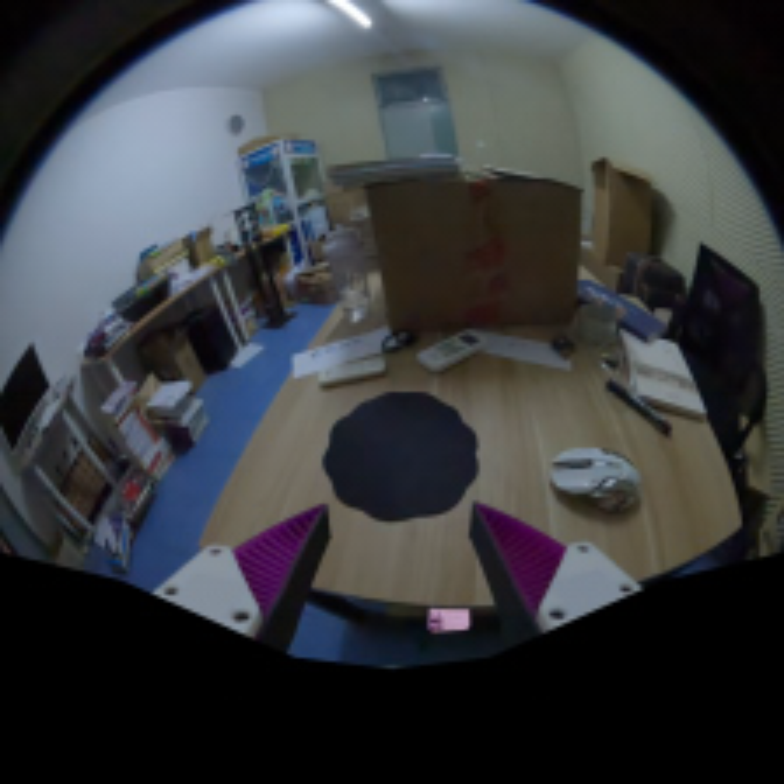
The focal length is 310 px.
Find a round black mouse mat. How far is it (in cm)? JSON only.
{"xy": [404, 453], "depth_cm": 39.4}
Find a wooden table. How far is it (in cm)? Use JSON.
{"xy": [526, 421], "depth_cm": 40.2}
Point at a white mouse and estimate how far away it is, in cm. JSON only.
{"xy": [593, 477], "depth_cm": 27.6}
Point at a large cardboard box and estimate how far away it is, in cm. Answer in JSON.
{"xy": [470, 246], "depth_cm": 50.3}
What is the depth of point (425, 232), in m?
0.494
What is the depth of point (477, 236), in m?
0.489
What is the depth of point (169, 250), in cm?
169.2
